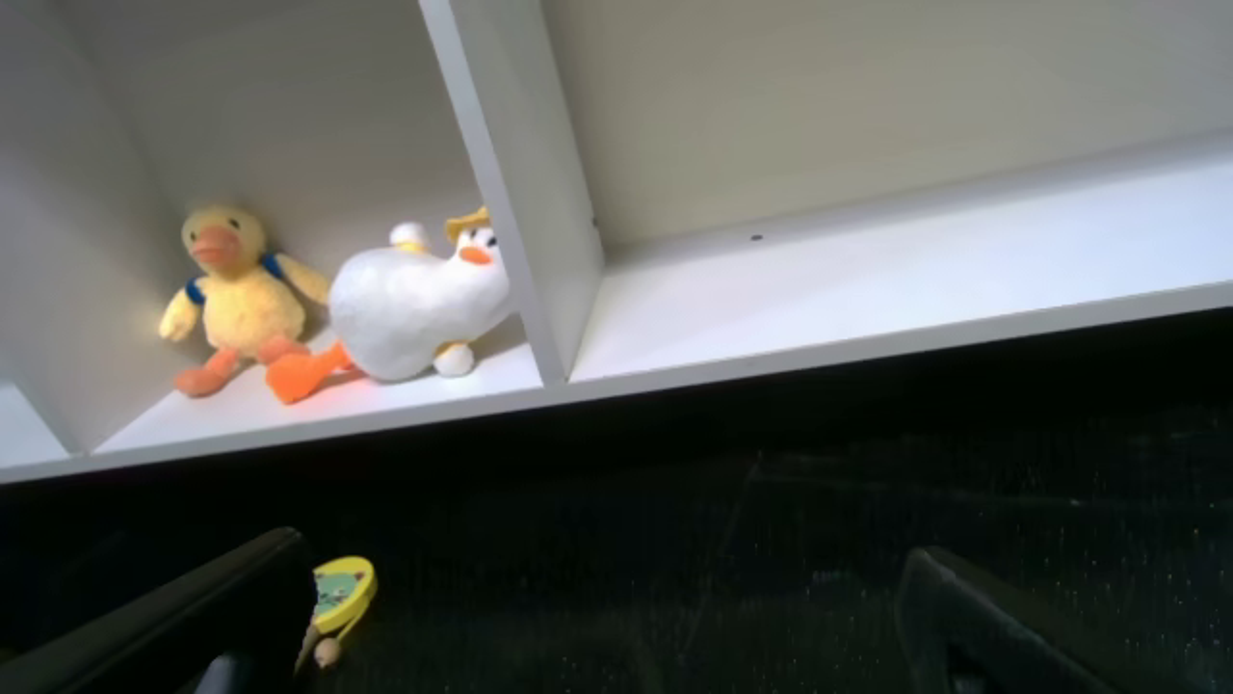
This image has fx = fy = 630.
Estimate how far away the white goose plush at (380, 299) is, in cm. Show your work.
Physical size ~ 7.4 cm
Edges: (371, 250), (397, 379)
Size in pixels = sqrt((397 - 371)**2 + (379 - 250)**2) = 132 px
Distance = focal length * physical size / size in pixels = 630 * 7.4 / 132 = 35.3 cm
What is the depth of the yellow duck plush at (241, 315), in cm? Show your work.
Physical size ~ 11.1 cm
Edges: (226, 383), (262, 231)
Size in pixels = sqrt((262 - 226)**2 + (383 - 231)**2) = 156 px
Distance = focal length * physical size / size in pixels = 630 * 11.1 / 156 = 44.8 cm
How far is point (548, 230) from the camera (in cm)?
33.7
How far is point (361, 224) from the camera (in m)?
0.461
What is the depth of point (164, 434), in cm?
38.8
